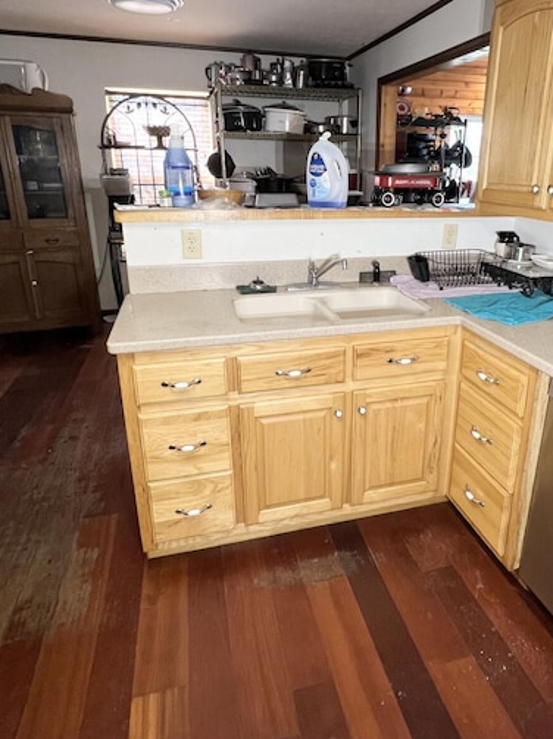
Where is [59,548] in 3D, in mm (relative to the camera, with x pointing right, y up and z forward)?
(-798, -659, 2076)

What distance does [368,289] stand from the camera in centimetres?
208

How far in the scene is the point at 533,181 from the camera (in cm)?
170

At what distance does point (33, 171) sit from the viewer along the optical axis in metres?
3.96

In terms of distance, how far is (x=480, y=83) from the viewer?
359 cm

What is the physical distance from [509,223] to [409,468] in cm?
133

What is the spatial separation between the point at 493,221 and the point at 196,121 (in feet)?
10.5

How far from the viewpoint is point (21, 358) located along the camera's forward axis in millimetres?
3922

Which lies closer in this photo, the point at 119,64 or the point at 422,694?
the point at 422,694

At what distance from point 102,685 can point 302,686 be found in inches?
22.3

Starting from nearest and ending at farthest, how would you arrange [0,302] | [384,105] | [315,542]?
[315,542], [384,105], [0,302]

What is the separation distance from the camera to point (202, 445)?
1782mm

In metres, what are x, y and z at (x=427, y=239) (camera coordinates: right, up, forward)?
(0.73, 0.64, 2.21)

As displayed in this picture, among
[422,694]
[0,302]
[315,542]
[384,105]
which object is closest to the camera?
[422,694]

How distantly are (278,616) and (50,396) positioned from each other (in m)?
2.21

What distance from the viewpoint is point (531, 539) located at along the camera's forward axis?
1.57 metres

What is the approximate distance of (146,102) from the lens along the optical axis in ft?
13.9

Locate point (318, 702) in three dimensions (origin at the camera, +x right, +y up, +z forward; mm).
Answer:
(134, -906, 1438)

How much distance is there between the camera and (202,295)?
2044 mm

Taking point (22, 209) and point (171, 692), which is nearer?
point (171, 692)

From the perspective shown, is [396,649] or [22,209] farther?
[22,209]

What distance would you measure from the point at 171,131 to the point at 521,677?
4419mm

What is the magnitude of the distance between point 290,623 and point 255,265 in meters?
1.35
